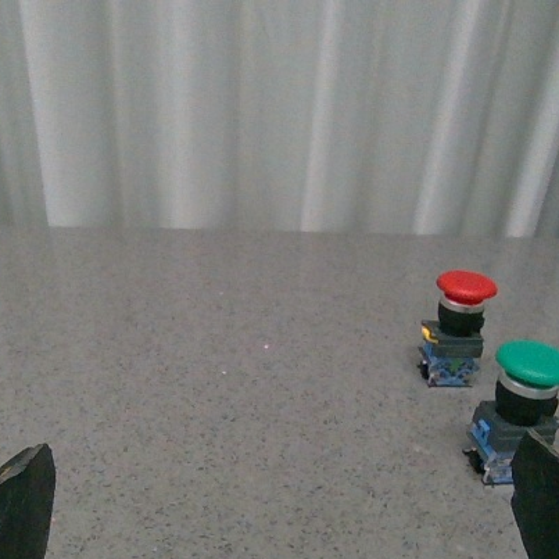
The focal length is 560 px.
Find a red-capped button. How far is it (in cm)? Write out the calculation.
Location: (468, 287)
Endpoints: (439, 287), (497, 287)
Size in pixels = 497 - 439 = 58 px
Actual size ≈ 3.6 cm
Depth = focal length * actual size / size in pixels = 560 * 3.6 / 58 = 34.8 cm
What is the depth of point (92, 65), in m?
0.618
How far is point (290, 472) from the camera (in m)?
0.314
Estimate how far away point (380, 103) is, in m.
0.626
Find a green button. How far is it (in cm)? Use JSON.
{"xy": [536, 364], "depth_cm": 27.9}
